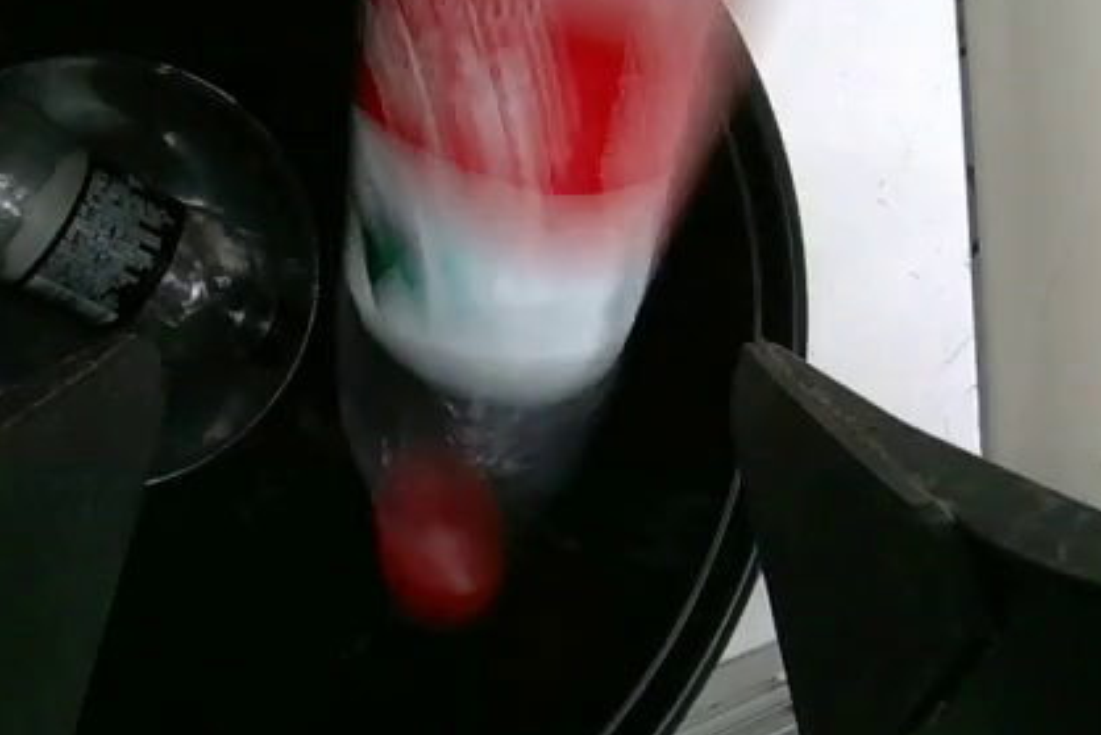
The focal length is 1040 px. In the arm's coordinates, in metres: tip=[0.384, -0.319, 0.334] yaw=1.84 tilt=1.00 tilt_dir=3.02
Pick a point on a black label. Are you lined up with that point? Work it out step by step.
Black label: at (77, 233)
Spot straight below the gripper: (106, 295)
Offset right in the picture ≈ -0.009 m
Offset up in the picture ≈ 0.022 m
Picture right, in the arm's axes = (cos(yaw), sin(yaw)) = (cos(1.84), sin(1.84)) = (-0.266, 0.964)
Picture up, in the arm's axes = (-sin(yaw), cos(yaw)) = (-0.964, -0.266)
Move = offset right * picture right + offset up * picture up = -0.009 * (-0.266, 0.964) + 0.022 * (-0.964, -0.266) = (-0.019, -0.015) m
Target = tip + move = (0.384, -0.319) + (-0.019, -0.015) = (0.365, -0.334) m
Distance to move = sqrt((-0.019)^2 + (-0.015)^2) = 0.024 m
Lined up (within 0.02 m)? 0.024 >= 0.02, so no
